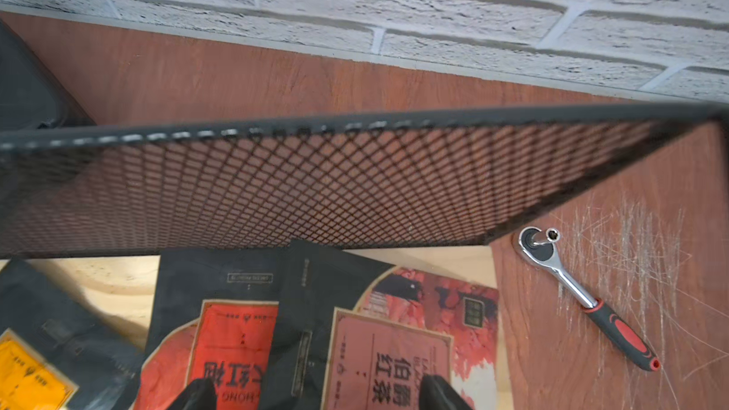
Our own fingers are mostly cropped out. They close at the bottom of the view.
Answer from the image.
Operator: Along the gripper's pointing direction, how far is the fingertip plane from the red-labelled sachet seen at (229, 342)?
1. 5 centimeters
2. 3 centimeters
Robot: 2.
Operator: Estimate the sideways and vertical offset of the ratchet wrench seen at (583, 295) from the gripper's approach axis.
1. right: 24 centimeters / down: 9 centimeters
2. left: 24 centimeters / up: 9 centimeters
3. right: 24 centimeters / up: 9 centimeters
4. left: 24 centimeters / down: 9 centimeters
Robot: 1.
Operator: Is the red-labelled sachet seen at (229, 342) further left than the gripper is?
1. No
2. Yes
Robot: 2.
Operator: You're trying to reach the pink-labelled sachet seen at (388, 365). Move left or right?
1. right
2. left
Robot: 1.
